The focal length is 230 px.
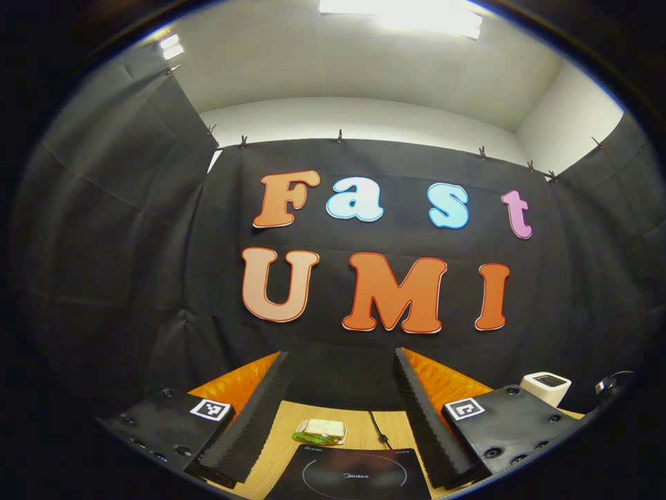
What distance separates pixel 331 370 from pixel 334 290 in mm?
334

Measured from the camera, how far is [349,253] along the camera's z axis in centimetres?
78.4

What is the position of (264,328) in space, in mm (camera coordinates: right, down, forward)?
(-250, 323, 738)

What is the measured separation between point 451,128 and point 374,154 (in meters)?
1.681

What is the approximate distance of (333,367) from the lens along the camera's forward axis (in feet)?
2.240

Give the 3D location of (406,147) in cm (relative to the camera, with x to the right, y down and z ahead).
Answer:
(36.1, -57.7, 95.0)

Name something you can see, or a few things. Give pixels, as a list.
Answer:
- sandwich [320, 430]
- cooktop [352, 476]

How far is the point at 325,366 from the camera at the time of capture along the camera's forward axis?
0.686 m

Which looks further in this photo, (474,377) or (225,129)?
(225,129)

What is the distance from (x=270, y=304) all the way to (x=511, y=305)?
91.4 cm

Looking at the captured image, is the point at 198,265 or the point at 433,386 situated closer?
the point at 433,386

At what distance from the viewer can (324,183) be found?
916 millimetres

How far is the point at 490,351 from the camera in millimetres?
573

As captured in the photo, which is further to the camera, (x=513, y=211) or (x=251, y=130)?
(x=251, y=130)

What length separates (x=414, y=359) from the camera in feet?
0.382

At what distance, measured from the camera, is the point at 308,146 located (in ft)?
3.357

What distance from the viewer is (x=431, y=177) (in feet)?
2.839

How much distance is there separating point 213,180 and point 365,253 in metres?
0.860
